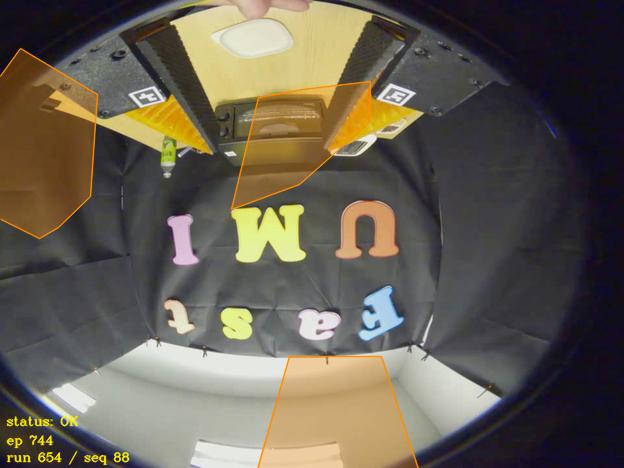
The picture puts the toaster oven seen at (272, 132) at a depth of 50.2cm.
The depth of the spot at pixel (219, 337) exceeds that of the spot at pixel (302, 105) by 51.2cm.
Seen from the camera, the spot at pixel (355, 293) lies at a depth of 101.7cm.
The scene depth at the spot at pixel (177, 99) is 5.9cm.
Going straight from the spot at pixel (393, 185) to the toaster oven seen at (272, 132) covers 65.8cm.
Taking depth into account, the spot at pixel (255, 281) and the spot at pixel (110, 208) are 95.0cm apart.
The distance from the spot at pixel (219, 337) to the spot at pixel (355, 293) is 84.4cm.
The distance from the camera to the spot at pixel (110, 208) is 72.5cm.
